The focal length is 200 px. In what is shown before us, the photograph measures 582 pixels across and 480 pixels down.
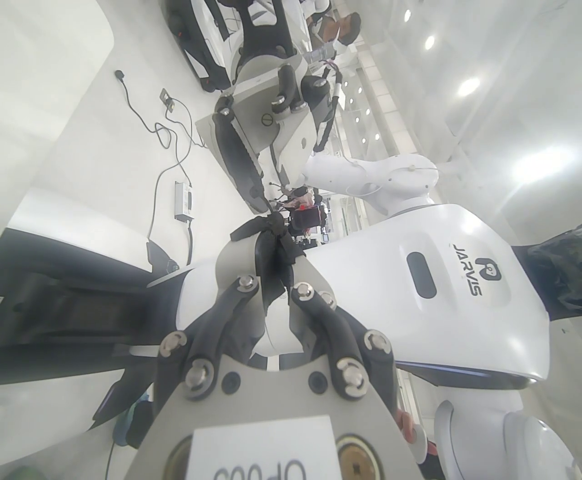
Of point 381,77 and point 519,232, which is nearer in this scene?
point 519,232

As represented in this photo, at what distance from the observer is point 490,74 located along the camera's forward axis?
327.0 cm

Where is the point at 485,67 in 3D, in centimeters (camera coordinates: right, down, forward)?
(336.4, -280.1, 331.5)

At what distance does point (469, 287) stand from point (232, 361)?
0.335m

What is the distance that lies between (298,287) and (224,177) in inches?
94.30

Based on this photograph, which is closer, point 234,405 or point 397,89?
point 234,405

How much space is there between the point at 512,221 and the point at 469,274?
16.069ft

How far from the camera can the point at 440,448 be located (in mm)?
312

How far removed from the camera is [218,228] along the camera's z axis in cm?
201.8

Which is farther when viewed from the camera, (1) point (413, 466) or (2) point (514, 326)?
(2) point (514, 326)

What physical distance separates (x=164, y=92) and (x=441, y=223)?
1.924 metres

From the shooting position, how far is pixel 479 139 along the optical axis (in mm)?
3660

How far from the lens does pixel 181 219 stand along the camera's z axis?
1.495 metres

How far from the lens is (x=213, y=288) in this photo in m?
0.429

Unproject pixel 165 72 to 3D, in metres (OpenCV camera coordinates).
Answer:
(-0.868, -1.256, 1.533)

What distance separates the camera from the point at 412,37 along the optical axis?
14.702 ft

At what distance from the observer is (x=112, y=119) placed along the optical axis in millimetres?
1076

